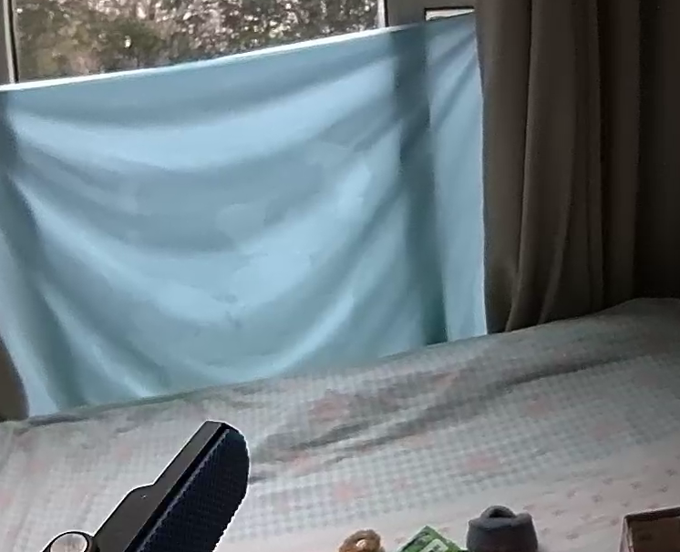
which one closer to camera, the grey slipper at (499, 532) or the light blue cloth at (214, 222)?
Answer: the grey slipper
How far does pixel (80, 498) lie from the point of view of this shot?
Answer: 33.1 inches
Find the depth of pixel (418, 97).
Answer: 44.0 inches
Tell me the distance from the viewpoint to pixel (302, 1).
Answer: 41.8 inches
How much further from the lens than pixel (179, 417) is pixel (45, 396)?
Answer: 9.6 inches
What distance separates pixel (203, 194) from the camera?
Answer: 45.1 inches
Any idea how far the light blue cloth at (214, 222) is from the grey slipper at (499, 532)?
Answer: 32.9 inches
